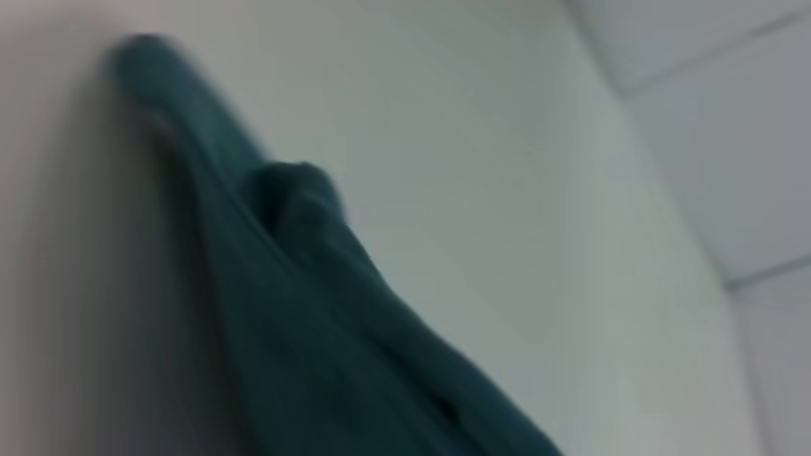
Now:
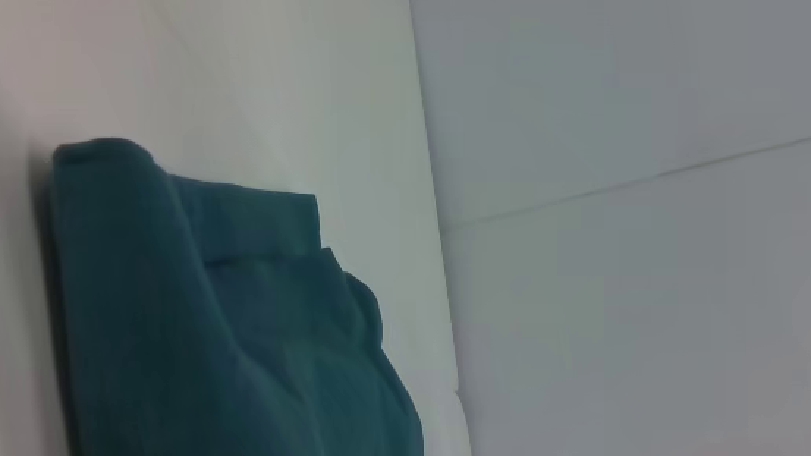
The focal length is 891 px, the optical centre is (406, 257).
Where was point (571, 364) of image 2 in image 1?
out of view
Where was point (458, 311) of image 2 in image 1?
out of view
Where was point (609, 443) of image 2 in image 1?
out of view
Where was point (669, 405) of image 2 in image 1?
out of view
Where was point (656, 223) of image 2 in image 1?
out of view
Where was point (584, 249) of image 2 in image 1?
out of view
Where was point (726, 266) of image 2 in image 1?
out of view
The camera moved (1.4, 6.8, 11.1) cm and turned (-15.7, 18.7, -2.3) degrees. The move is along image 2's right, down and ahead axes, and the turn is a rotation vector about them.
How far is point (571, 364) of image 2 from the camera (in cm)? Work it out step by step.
Same point in image 1: out of view, so can't triangulate
Depth by eye: about 86.7 cm
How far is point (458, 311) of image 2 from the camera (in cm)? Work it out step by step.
Same point in image 1: out of view, so can't triangulate
Depth by eye: about 93.0 cm
